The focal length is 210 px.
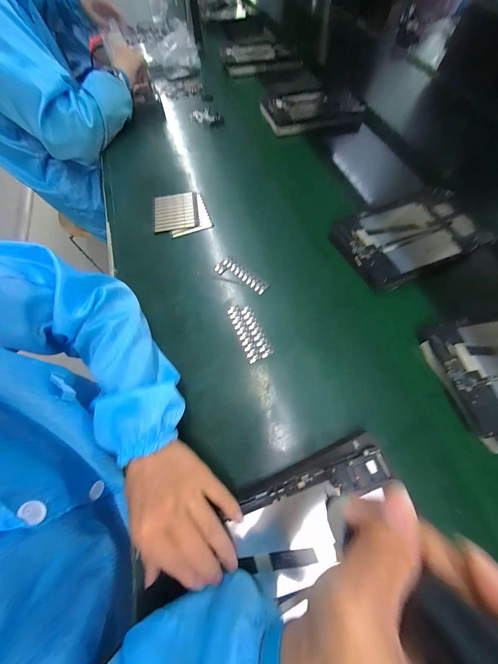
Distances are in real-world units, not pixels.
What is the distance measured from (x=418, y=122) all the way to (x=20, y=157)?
1.394 m

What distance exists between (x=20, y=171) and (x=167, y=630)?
0.990m

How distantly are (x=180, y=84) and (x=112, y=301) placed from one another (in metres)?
0.827

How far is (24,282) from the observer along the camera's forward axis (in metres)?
0.198

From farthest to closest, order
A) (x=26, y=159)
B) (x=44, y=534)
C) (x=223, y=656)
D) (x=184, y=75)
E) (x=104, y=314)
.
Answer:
(x=184, y=75)
(x=26, y=159)
(x=104, y=314)
(x=44, y=534)
(x=223, y=656)

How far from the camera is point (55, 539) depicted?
18.4 centimetres

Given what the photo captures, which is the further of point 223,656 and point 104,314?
point 104,314

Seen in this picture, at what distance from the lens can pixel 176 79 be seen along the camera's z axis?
0.678m

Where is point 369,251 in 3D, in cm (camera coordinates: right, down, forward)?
(20.4, -13.6, 35.6)

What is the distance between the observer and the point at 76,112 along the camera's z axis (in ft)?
1.478

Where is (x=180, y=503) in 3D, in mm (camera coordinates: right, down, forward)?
(-61, 153, 188)

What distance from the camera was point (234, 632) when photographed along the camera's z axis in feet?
0.482

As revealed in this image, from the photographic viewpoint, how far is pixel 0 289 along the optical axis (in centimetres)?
18.1

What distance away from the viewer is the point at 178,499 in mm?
189

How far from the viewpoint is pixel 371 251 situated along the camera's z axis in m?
0.356

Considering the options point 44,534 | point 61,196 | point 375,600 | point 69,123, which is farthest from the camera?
point 61,196

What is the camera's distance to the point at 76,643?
0.596 ft

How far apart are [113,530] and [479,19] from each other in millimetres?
1423

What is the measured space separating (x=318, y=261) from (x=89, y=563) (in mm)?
608

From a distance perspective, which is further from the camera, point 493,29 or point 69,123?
point 493,29

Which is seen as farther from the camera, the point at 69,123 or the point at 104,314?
the point at 69,123

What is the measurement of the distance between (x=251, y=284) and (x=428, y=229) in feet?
1.089

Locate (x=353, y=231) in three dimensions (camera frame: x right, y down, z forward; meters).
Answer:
(0.188, -0.180, 0.377)
